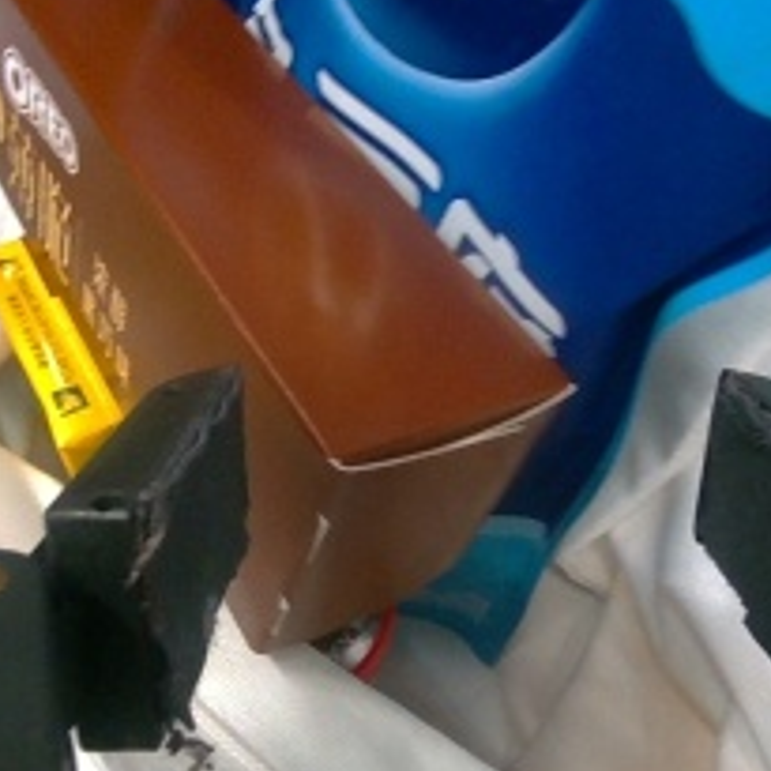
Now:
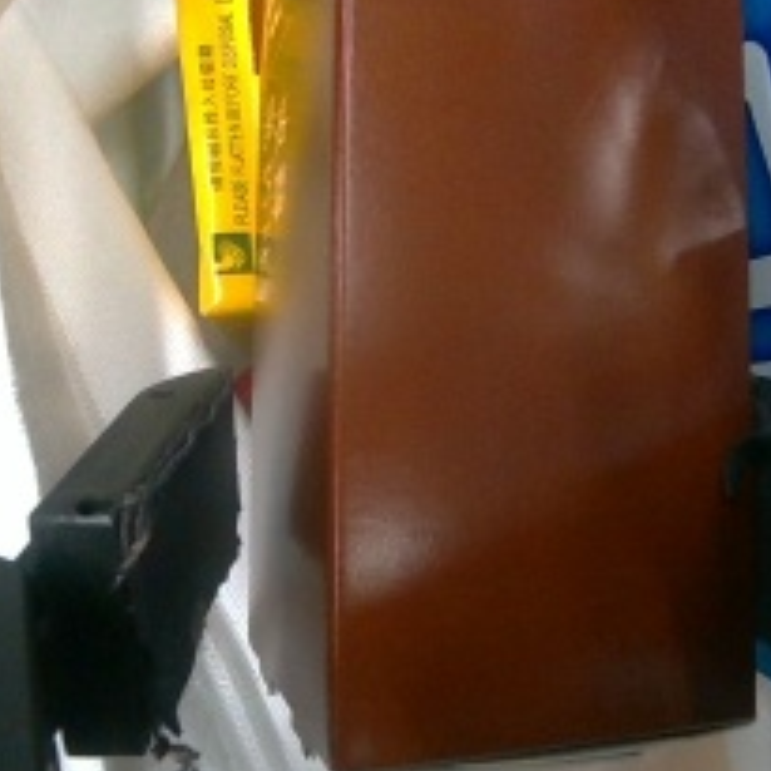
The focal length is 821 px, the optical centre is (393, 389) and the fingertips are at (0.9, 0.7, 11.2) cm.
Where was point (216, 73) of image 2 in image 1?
[24, 307]
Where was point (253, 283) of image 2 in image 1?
[94, 414]
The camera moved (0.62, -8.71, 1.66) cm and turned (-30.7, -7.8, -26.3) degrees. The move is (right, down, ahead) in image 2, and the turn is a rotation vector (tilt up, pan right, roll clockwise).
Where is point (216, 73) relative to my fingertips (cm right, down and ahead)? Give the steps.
Match in image 1: (24, 307)
Lens distortion: small
Without the rotation = (24, 307) rotated by (30.7, 7.8, 26.3) degrees = (271, -368)
Shift in y = -368 - 73 = -441 px
Pixels from centre = -368 - 389 = -757 px
Depth = (focal length * move down - pixels from centre * move ahead) / shift = (821 * (-8.71) - (-757) * 1.66) / (-441) = (-7150.91 - (-1256.62)) / (-441) = -5894.29 / (-441) = 13.4 cm
Right of the camera = (x - centre x) * depth / focal length = (216 - 393) * 13.4 / 821 = -2.9 cm
Down from the camera = (y - centre y) * depth / focal length = (73 - 389) * 13.4 / 821 = -5.2 cm
Offset = (right, down, depth) - fingertips = (-2.9, -5.2, 13.4) - (0.9, 0.7, 11.2) = (-3.8, -5.9, 2.2) cm
If I closed now, would that point be between the fingertips? no
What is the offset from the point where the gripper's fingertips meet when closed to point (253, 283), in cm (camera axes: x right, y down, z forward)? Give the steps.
Match in image 1: (94, 414)
Lens distortion: small
Without the rotation = (94, 414) rotated by (30.7, 7.8, 26.3) degrees = (305, -179)
Shift in y = -179 - 283 = -462 px
Pixels from centre = -179 - 389 = -568 px
Depth = (focal length * move down - pixels from centre * move ahead) / shift = (821 * (-8.71) - (-568) * 1.66) / (-462) = (-7150.91 - (-942.88)) / (-462) = -6208.03 / (-462) = 13.4 cm
Right of the camera = (x - centre x) * depth / focal length = (253 - 393) * 13.4 / 821 = -2.3 cm
Down from the camera = (y - centre y) * depth / focal length = (283 - 389) * 13.4 / 821 = -1.7 cm
Offset = (right, down, depth) - fingertips = (-2.3, -1.7, 13.4) - (0.9, 0.7, 11.2) = (-3.2, -2.4, 2.2) cm
If I closed now, would that point be between the fingertips? no
